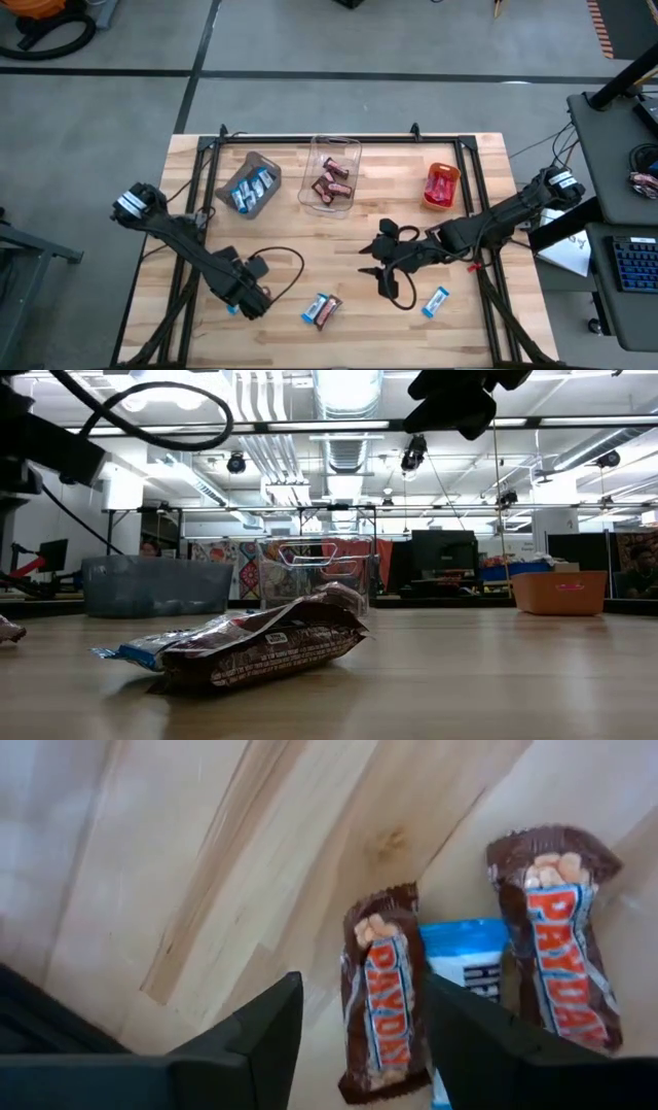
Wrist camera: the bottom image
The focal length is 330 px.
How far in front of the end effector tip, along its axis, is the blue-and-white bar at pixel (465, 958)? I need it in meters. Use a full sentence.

Moving straight along its axis, the tool tip reaches the level of the blue-and-white bar at pixel (465, 958) after 0.014 meters.

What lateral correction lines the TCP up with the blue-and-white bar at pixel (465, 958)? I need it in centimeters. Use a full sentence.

The arm's lateral step to align the jaws with the blue-and-white bar at pixel (465, 958) is 3.8 centimeters to the right.

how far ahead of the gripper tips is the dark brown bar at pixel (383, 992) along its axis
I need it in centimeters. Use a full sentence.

For the fingertips to be even with the dark brown bar at pixel (383, 992), the arm must advance 1.2 centimeters.

